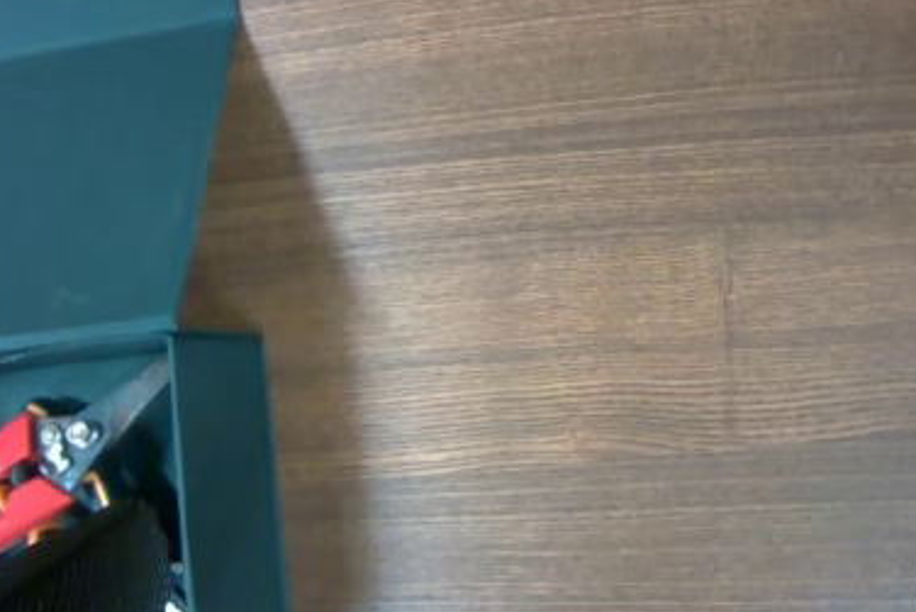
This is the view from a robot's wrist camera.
If the two vertical halves of the frame changed places, would the lid be found to the right of the centre line? yes
The lid never gets reached by a sideways scan starting at the image centre if the scan goes which way, left or right? right
